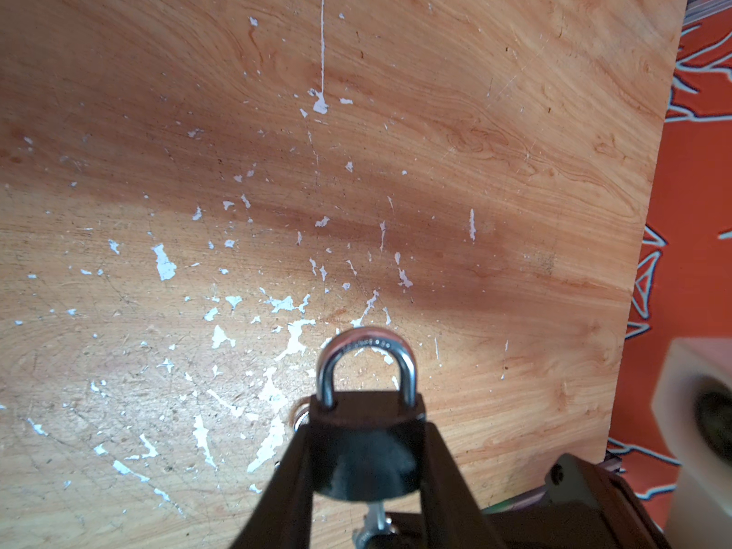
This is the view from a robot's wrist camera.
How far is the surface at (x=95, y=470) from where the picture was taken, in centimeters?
18.0 centimeters

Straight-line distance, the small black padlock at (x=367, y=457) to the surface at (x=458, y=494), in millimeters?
25 millimeters

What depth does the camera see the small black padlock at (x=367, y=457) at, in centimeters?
8.3 centimeters

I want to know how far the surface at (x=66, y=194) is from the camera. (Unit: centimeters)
15.6 centimeters

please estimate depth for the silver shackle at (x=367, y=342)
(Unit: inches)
3.1 inches

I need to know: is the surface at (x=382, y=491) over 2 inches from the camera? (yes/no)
Yes

